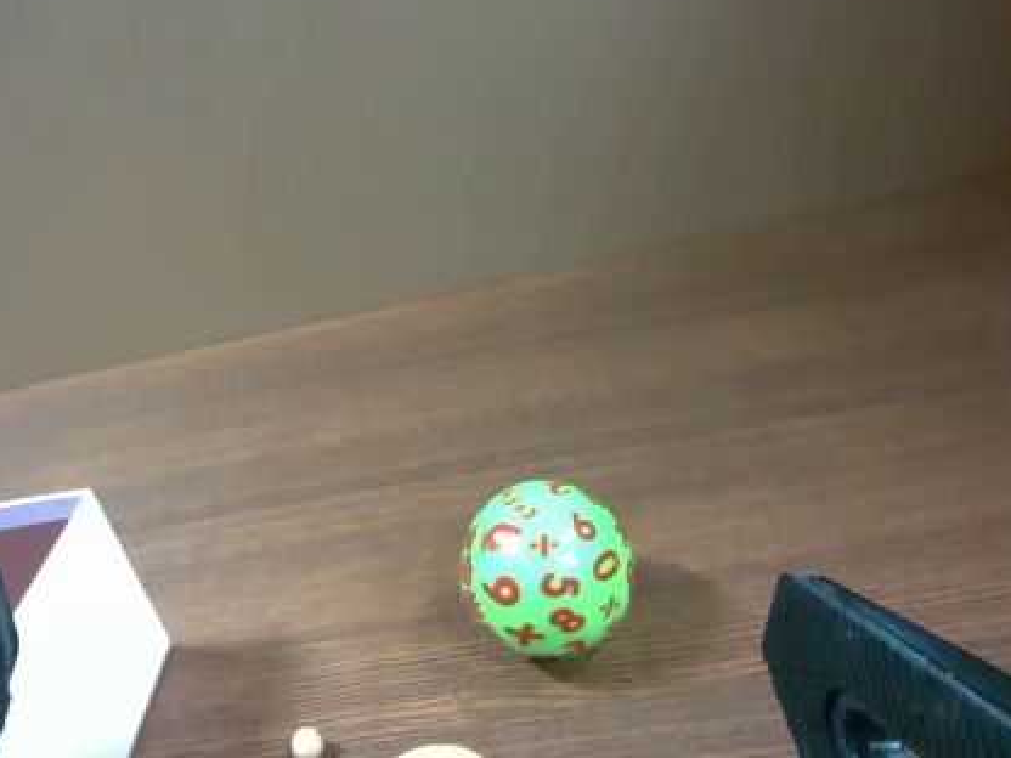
<question>Quick check: width of the green ball? (in centimeters)</question>
<answer>6.0</answer>
<question>From where this photo was taken, how far away is the green ball? (in centimeters)</question>
<answer>27.7</answer>
